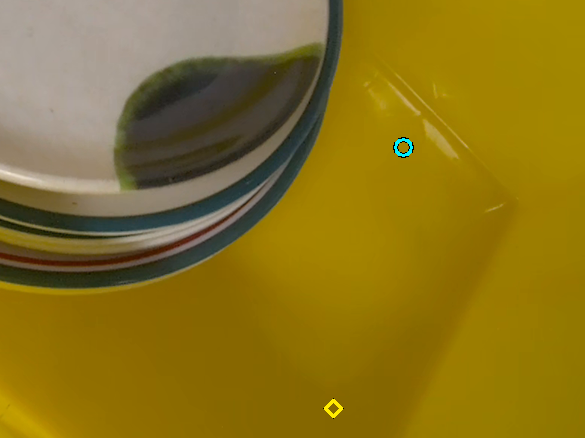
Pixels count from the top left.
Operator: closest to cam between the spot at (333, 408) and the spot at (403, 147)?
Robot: spot at (333, 408)
